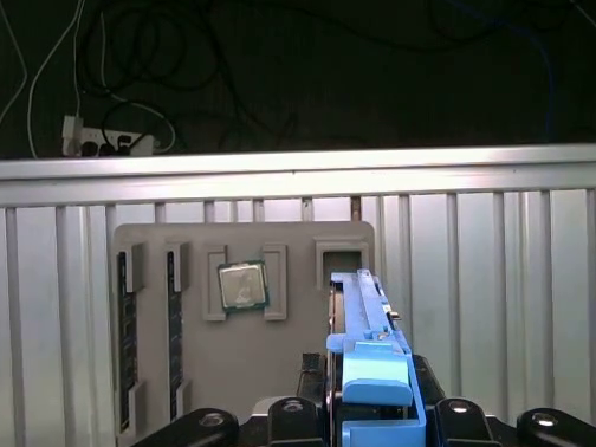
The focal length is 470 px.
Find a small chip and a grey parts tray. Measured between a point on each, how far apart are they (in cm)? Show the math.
Small chip: at (241, 279), depth ≈ 36.2 cm
Grey parts tray: at (189, 354), depth ≈ 37.2 cm
Gap in the image plane ≈ 7.6 cm
Depth gap = 37.2 - 36.2 = 1.0 cm
Straight-line distance = sqrt(gap in the image plane^2 + depth gap^2) = sqrt(7.6^2 + 1.0^2) = 7.7 cm
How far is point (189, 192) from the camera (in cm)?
38.0
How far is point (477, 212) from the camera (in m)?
0.391
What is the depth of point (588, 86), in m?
1.254
